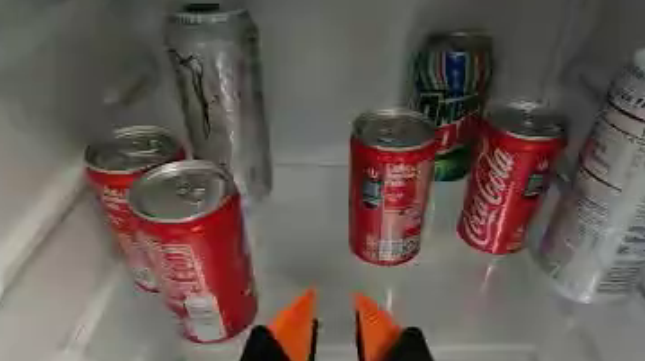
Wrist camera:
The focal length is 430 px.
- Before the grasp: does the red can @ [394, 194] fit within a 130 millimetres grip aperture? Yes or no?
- Yes
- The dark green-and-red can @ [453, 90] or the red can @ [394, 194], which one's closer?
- The red can
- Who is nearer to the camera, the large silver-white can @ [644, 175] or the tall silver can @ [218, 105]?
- The large silver-white can
